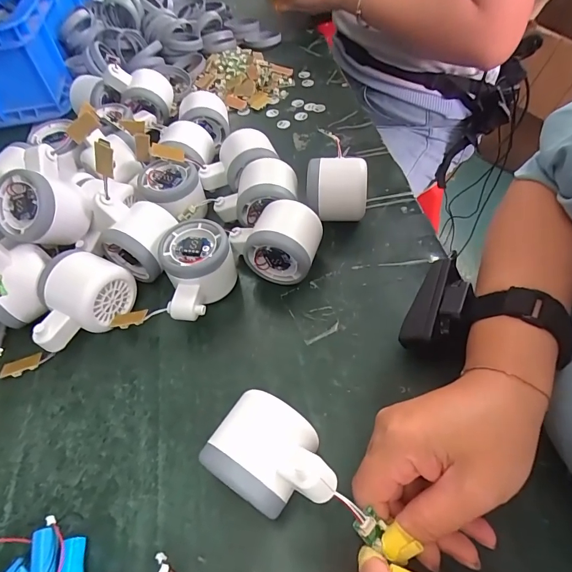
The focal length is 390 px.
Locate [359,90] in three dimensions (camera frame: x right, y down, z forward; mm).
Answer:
(136, -362, 718)

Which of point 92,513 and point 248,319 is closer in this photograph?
point 92,513

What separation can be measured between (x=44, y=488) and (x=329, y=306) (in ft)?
0.815

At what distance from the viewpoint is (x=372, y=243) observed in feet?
1.221

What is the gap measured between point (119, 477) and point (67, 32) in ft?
2.085

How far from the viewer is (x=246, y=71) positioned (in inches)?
21.81

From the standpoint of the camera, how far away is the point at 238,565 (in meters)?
0.235

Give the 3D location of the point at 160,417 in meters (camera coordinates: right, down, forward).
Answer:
(-0.094, 0.099, 0.292)

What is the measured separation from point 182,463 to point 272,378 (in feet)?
0.283

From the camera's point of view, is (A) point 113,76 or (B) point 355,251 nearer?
(B) point 355,251

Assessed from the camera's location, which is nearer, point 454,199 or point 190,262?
point 190,262

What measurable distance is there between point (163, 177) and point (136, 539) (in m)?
0.303

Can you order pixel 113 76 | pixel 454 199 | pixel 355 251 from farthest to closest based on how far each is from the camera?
1. pixel 454 199
2. pixel 113 76
3. pixel 355 251

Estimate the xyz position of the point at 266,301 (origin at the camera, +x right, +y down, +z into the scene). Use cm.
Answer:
(-1.8, 1.4, 34.8)

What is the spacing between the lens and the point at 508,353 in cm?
23.2

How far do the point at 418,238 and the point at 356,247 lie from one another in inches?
2.37

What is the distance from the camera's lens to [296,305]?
0.341m

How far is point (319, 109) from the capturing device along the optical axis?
1.668 ft

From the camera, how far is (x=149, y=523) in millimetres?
252

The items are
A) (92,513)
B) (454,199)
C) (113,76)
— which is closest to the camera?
(92,513)

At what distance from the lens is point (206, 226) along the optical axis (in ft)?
1.100

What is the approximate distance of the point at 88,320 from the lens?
310mm

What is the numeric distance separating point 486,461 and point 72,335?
0.300 meters
